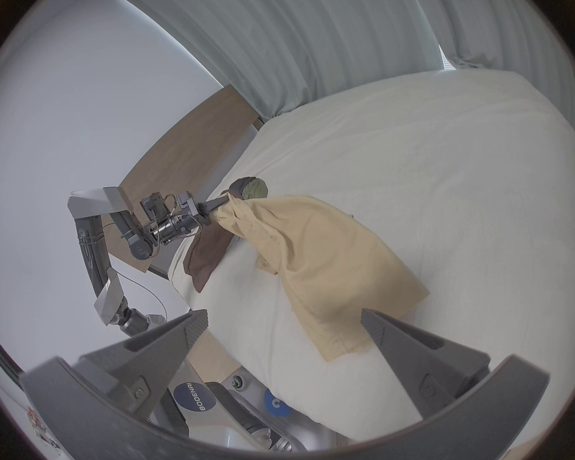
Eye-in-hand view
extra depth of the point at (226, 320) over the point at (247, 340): 0.066 m.
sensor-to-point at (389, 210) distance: 0.317 m.
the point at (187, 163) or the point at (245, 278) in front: The point at (245, 278).
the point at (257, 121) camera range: 1.308 m.
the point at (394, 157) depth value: 0.377 m.
